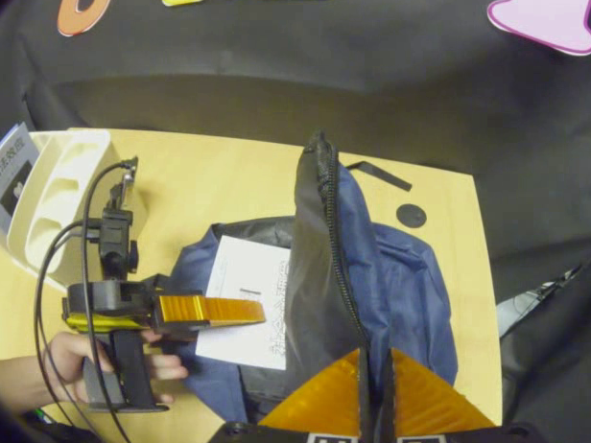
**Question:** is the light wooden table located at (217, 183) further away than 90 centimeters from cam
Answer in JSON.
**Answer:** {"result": false}

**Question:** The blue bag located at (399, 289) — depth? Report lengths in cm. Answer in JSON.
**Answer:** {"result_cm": 39.5}

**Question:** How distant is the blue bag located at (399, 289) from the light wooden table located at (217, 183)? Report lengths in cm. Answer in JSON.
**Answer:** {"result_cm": 40.8}

